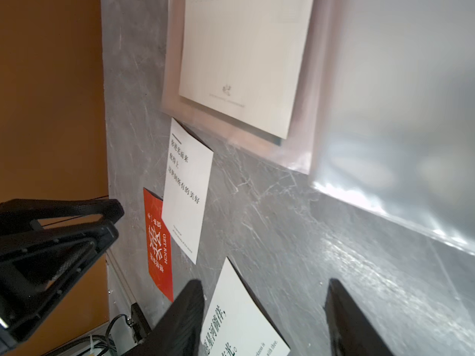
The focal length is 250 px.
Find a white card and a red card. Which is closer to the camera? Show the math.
White card: at (246, 351), depth ≈ 25.2 cm
Red card: at (158, 236), depth ≈ 38.1 cm
Depths: 25.2 < 38.1
Closer to the camera: white card
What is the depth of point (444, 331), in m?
0.127
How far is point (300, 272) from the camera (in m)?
0.191
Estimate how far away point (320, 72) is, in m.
0.139
